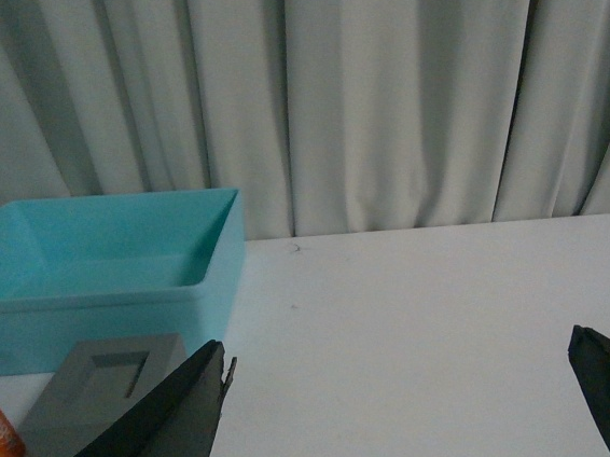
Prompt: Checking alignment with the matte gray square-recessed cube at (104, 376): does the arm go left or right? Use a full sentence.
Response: Relative to the gripper, the matte gray square-recessed cube at (104, 376) is on the left.

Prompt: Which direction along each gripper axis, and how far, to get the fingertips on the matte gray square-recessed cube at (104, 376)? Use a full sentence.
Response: In the tool frame, the offset from the fingertips to the matte gray square-recessed cube at (104, 376) is 0.211 m left, 0.203 m down and 0.179 m forward.

